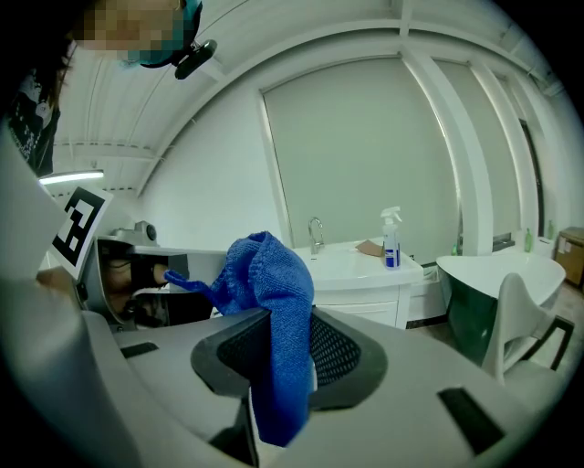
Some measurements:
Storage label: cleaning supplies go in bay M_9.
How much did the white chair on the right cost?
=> The photo can't show what the chair cost.
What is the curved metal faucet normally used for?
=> It is normally used to supply and control running water at a sink.
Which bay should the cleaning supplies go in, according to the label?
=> The cleaning supplies should go in bay M_9.
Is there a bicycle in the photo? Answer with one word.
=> No
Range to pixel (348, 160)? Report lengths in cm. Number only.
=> 101.4
